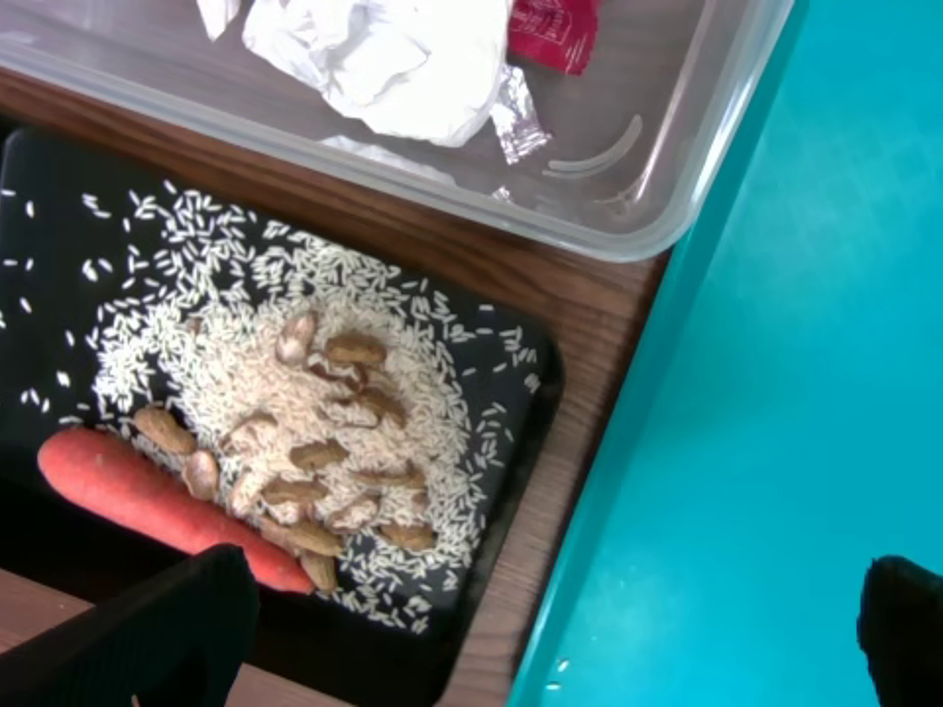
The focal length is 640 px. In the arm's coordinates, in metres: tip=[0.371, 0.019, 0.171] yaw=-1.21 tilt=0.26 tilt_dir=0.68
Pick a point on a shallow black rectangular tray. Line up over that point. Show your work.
Shallow black rectangular tray: at (372, 664)
Going straight down, the gripper lands at: (594, 349)
Gap right in the picture ~ -0.099 m
Gap up in the picture ~ -0.149 m
Picture right, in the arm's axes = (cos(yaw), sin(yaw)) = (cos(-1.21), sin(-1.21)) = (0.353, -0.936)
Picture up, in the arm's axes = (-sin(yaw), cos(yaw)) = (0.936, 0.353)
Move = gap right * picture right + gap up * picture up = -0.099 * (0.353, -0.936) + (-0.149) * (0.936, 0.353) = (-0.174, 0.040) m
Goal = tip + move = (0.371, 0.019) + (-0.174, 0.040) = (0.197, 0.059) m
Length of the move = sqrt((-0.174)**2 + 0.040**2) = 0.179 m
Already lined up (within 0.02 m)? 0.179 >= 0.02, so no
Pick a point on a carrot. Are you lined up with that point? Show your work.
Carrot: at (97, 472)
Going straight down, the gripper lands at: (594, 349)
Gap right in the picture ~ -0.216 m
Gap up in the picture ~ -0.057 m
Picture right, in the arm's axes = (cos(yaw), sin(yaw)) = (cos(-1.21), sin(-1.21)) = (0.353, -0.936)
Picture up, in the arm's axes = (-sin(yaw), cos(yaw)) = (0.936, 0.353)
Move = gap right * picture right + gap up * picture up = -0.216 * (0.353, -0.936) + (-0.057) * (0.936, 0.353) = (-0.130, 0.182) m
Goal = tip + move = (0.371, 0.019) + (-0.130, 0.182) = (0.241, 0.201) m
Length of the move = sqrt((-0.130)**2 + 0.182**2) = 0.224 m
Lined up (within 0.02 m)? 0.224 >= 0.02, so no
